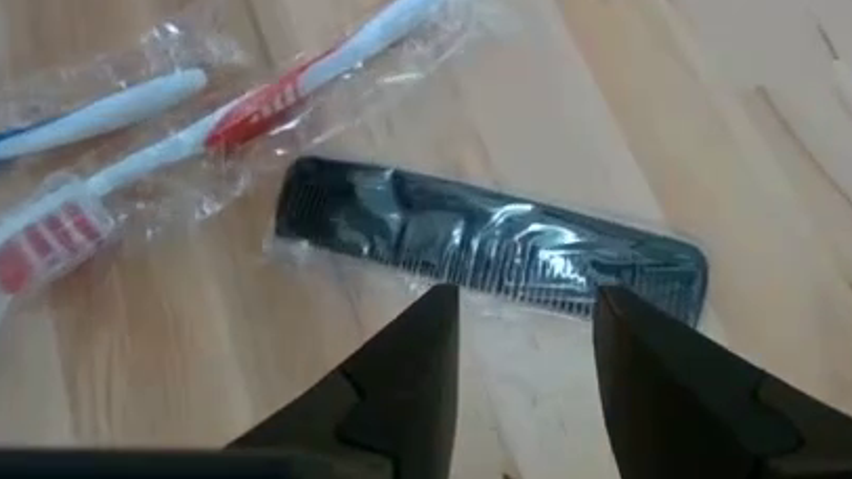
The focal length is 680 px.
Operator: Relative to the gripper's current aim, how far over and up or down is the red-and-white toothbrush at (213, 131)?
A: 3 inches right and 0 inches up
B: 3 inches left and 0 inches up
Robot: B
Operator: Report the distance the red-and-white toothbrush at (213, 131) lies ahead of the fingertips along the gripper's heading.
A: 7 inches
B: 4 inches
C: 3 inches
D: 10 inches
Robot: B
